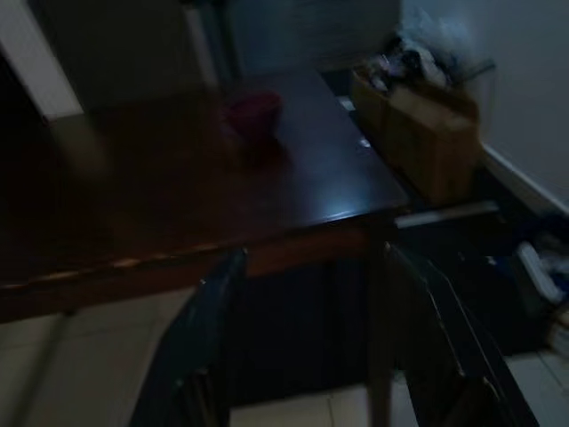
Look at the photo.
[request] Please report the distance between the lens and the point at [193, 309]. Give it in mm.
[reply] Depth: 82 millimetres.
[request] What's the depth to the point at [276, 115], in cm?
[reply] It's roughly 57.0 centimetres from the lens.
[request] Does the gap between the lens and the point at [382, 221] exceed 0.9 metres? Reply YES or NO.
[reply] NO
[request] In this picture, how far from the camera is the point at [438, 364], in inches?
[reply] I'd say 2.9 inches.
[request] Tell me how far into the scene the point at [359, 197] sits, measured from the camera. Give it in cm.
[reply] 42.3 centimetres from the camera.
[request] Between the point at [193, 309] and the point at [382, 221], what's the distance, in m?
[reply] Straight line: 0.351 metres.
